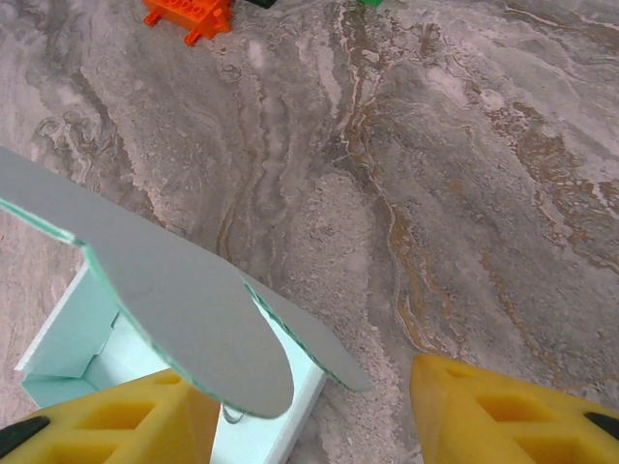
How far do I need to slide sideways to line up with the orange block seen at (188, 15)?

left 4.2 inches

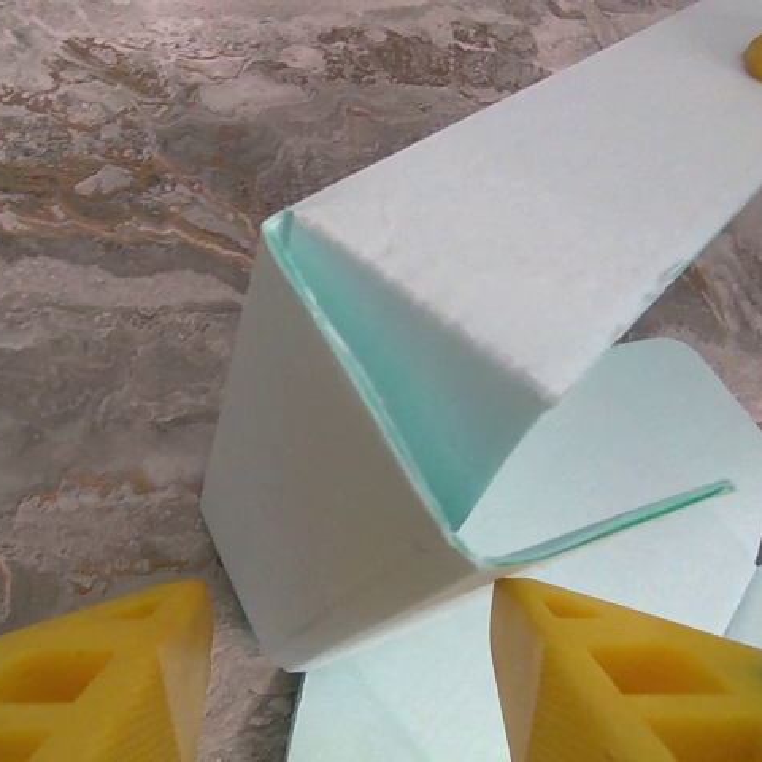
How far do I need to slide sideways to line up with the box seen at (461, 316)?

right 0.4 inches

